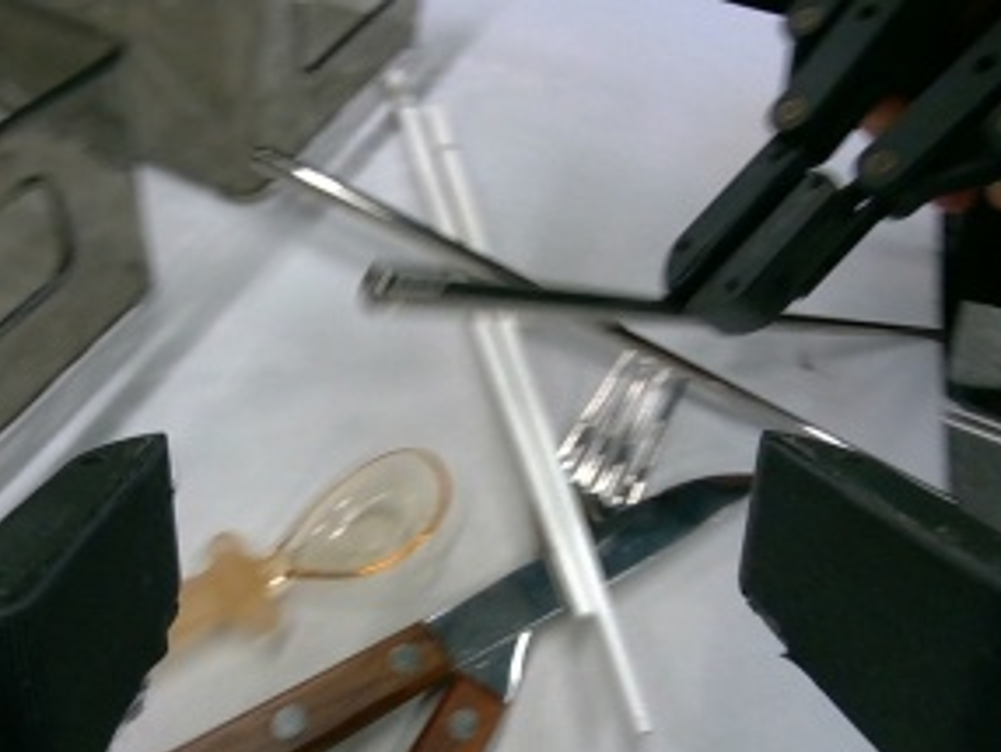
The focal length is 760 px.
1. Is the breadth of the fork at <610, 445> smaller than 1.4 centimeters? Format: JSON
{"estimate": false}
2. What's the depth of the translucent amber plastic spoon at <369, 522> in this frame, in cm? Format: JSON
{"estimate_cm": 19.7}
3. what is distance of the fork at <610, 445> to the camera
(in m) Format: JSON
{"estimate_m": 0.220}
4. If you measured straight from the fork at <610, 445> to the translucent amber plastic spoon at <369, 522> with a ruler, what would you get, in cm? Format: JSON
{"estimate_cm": 7.5}
